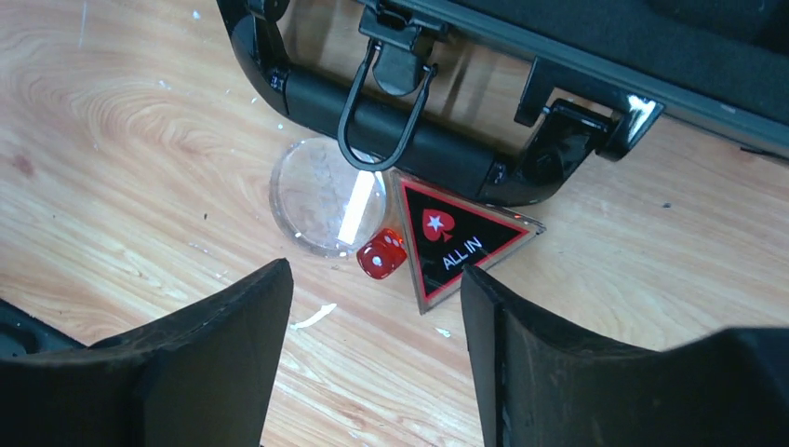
1. fingertips to the triangular button at [461, 233], forward component along the approach axis only?
A: 8 millimetres
B: 43 millimetres
C: 14 millimetres
D: 25 millimetres
D
2. How far ahead of your fingertips is the red die at [381, 255], counting only the way the gripper faces?
A: 69 millimetres
B: 16 millimetres
C: 26 millimetres
D: 42 millimetres
C
3. Left or right of the gripper: the triangular button at [461, 233]?
A: right
B: left
A
